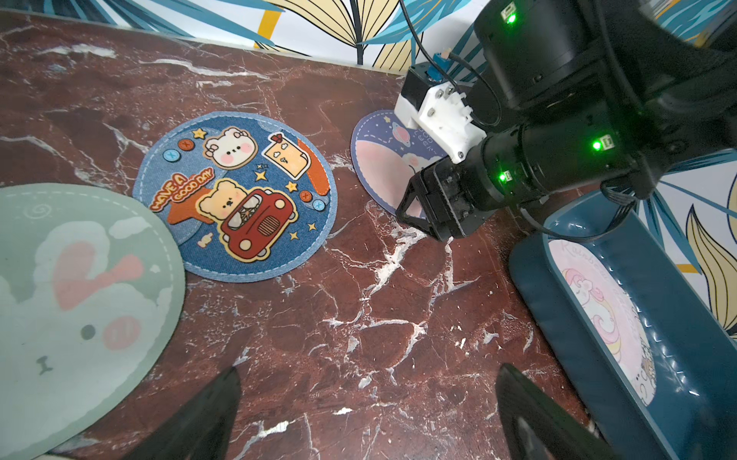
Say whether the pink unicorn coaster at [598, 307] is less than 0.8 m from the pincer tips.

Yes

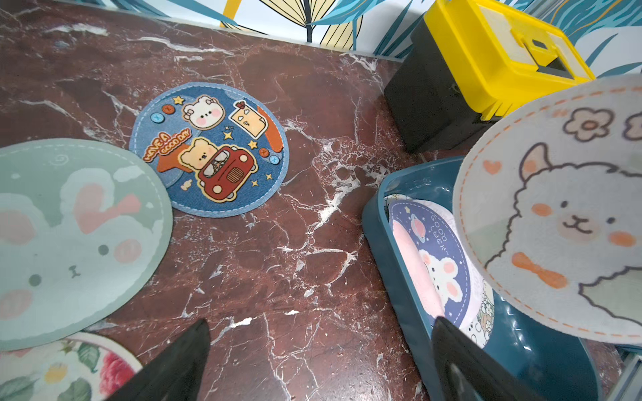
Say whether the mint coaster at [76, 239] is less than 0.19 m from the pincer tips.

No

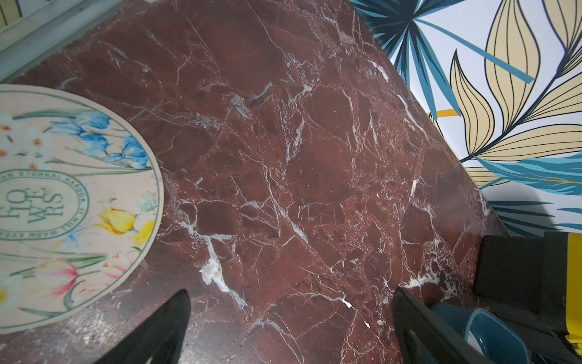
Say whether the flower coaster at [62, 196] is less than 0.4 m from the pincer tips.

Yes

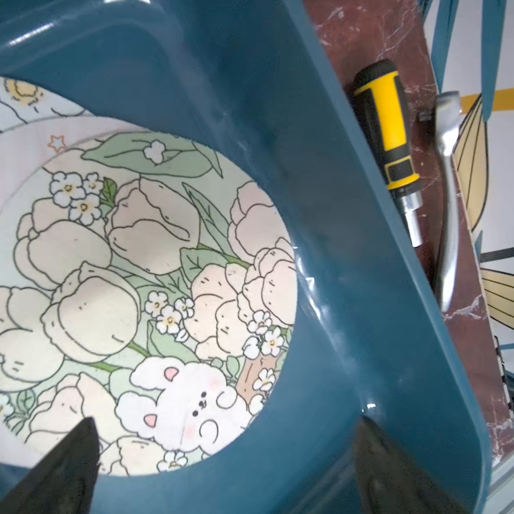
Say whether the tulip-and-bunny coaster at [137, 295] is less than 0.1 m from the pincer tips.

Yes

